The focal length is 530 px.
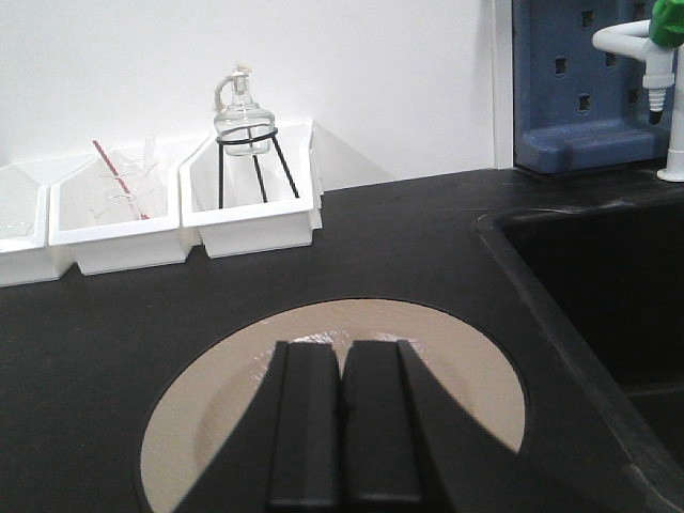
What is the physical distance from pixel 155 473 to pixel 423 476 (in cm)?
25.4

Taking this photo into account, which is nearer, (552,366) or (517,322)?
(552,366)

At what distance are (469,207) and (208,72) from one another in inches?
16.62

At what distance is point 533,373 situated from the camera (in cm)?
38.4

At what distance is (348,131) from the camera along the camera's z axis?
807mm

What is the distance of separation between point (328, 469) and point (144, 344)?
45.8cm

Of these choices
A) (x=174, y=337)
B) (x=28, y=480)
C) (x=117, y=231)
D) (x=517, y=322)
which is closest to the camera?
(x=28, y=480)

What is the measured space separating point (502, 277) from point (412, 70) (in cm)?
39.1

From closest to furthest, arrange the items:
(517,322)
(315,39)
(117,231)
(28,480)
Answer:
(28,480) < (517,322) < (117,231) < (315,39)

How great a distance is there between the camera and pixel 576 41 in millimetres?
730

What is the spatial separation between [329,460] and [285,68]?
0.755 meters

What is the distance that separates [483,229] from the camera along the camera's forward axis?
0.620m

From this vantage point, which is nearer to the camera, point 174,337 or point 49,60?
point 174,337

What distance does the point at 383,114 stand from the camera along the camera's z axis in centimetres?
79.8

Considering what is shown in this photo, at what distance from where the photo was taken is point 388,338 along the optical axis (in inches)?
15.45

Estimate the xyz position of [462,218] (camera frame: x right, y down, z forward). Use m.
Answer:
(0.146, -0.033, 0.659)

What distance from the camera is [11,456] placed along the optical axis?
0.380m

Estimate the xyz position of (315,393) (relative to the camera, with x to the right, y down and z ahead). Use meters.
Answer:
(-0.005, 0.026, 0.093)

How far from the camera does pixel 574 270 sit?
0.659m

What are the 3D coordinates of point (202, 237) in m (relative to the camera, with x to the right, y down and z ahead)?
(-0.171, -0.008, 0.633)

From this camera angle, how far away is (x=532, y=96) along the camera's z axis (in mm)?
760

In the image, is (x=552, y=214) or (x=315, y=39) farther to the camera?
(x=315, y=39)

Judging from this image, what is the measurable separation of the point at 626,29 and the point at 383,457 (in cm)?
66.0
